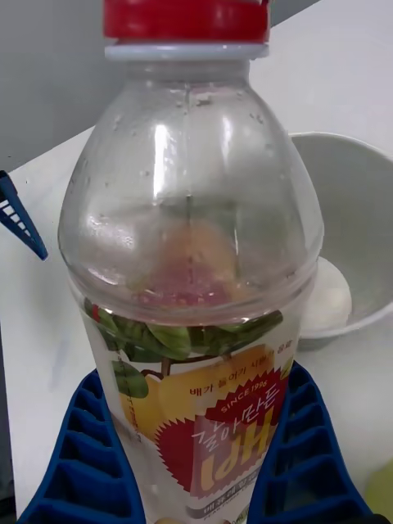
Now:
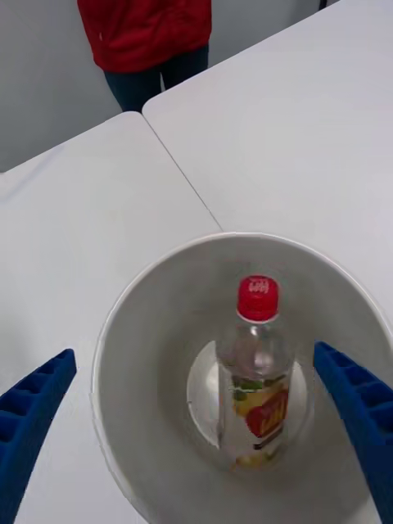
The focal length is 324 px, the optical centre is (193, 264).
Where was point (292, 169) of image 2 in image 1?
[348, 115]
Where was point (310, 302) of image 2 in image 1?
[360, 198]
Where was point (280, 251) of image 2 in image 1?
[336, 148]
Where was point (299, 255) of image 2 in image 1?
[352, 149]
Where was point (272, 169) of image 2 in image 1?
[328, 116]
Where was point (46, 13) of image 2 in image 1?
out of view
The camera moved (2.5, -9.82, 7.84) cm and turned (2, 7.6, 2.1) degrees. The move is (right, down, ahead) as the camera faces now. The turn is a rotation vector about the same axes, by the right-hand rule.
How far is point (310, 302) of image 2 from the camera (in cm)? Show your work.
Match in image 1: (360, 198)
Lens distortion: small
Without the rotation = (360, 198) rotated by (-2, -7.6, -2.1) degrees = (306, 208)
Parallax in y = 208 - 302 = -94 px
Pixels from centre = 208 - 264 = -56 px
Depth = (focal length · move down - pixels from centre · move ahead) / parallax = (324 · (-9.82) - (-56) · 7.84) / (-94) = (-3181.68 - (-439.04)) / (-94) = -2742.64 / (-94) = 29.2 cm
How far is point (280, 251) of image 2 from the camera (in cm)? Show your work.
Match in image 1: (336, 148)
Lens distortion: small
Without the rotation = (336, 148) rotated by (-2, -7.6, -2.1) degrees = (282, 162)
Parallax in y = 162 - 251 = -89 px
Pixels from centre = 162 - 264 = -102 px
Depth = (focal length · move down - pixels from centre · move ahead) / parallax = (324 · (-9.82) - (-102) · 7.84) / (-89) = (-3181.68 - (-799.68)) / (-89) = -2382 / (-89) = 26.8 cm
